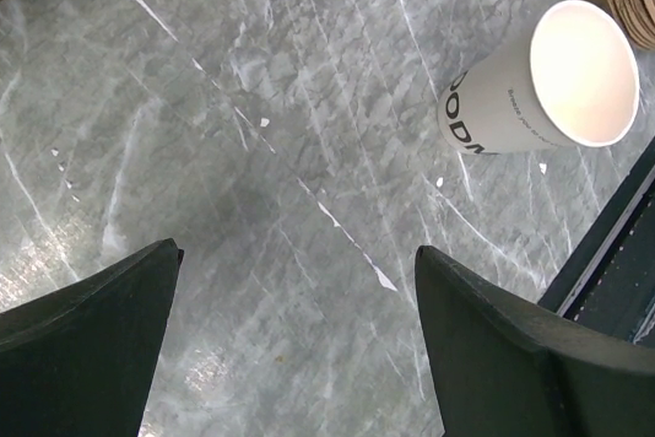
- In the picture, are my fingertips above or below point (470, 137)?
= below
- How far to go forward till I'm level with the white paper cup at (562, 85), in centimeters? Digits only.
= 17.2
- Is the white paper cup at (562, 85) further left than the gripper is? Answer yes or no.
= no
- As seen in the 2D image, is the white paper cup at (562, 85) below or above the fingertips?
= above
